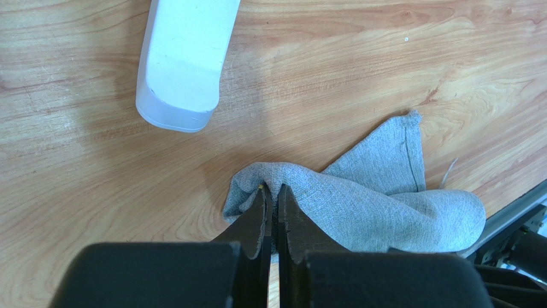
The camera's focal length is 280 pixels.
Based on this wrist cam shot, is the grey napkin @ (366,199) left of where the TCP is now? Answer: no
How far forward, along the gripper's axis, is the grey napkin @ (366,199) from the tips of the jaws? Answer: around 0.016 meters
